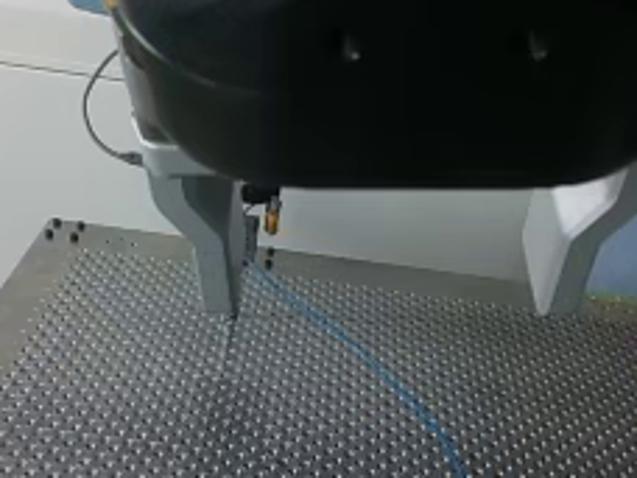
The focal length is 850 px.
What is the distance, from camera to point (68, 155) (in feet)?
5.030

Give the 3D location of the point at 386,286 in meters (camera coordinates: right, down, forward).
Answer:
(0.084, 0.059, 1.042)

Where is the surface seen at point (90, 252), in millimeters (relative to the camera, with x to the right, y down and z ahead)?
(-275, 17, 1027)

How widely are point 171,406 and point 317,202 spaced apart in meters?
0.750

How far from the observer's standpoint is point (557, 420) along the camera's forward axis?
0.861m

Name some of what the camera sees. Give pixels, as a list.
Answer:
- blue cable (392, 384)

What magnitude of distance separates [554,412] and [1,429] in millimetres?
538

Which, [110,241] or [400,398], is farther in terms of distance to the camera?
[110,241]

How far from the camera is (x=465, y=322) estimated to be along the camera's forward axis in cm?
99.3

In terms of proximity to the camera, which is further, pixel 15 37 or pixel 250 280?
pixel 15 37

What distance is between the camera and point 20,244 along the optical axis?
5.351 feet

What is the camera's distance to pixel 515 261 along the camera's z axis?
1.545 m

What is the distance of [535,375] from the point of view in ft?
3.014

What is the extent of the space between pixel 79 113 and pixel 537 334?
35.48 inches

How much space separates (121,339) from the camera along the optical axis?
886 mm

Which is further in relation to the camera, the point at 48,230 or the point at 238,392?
the point at 48,230

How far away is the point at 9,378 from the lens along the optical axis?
2.669ft

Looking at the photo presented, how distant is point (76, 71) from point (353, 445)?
36.48 inches
